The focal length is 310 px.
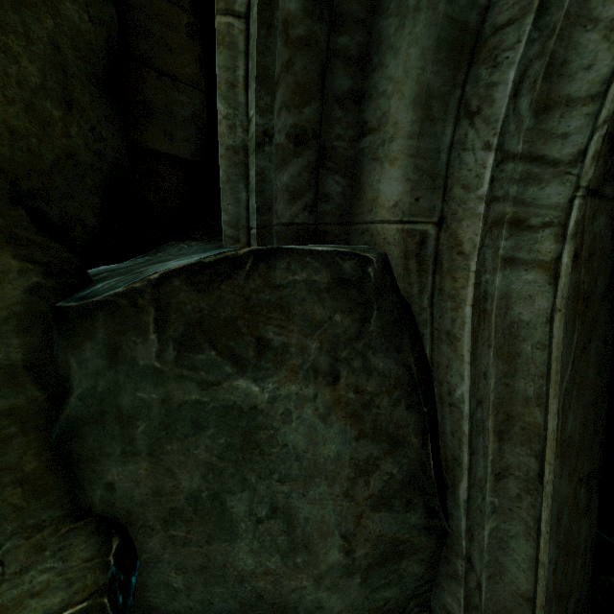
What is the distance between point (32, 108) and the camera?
952mm

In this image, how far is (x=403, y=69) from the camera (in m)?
0.88

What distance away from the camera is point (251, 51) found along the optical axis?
1.07m

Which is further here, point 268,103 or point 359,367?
point 268,103

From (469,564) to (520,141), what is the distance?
1.39 m

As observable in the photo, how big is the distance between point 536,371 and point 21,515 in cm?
150

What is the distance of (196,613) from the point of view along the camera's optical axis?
0.98m

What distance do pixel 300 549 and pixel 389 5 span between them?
167 centimetres

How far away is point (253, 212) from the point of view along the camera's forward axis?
123 cm

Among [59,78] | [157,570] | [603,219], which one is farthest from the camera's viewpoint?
[59,78]

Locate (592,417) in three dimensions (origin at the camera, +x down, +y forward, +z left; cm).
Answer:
(36, 99, -92)

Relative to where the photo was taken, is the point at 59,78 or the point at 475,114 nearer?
the point at 475,114

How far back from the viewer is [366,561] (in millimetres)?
1044

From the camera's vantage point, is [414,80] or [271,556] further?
[271,556]

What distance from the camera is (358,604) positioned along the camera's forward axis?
43.6 inches

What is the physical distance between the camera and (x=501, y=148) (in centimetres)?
87

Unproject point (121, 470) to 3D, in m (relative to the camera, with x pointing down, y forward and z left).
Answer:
(0.47, 0.87, 0.53)

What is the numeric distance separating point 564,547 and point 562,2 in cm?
155

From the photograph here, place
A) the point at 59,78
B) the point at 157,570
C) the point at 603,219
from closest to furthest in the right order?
the point at 603,219
the point at 157,570
the point at 59,78

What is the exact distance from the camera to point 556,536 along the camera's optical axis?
0.98 m

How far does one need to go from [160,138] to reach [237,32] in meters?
0.54

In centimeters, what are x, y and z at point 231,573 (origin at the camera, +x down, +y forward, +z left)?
(83, 96, 24)

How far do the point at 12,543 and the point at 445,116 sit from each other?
1.67 meters
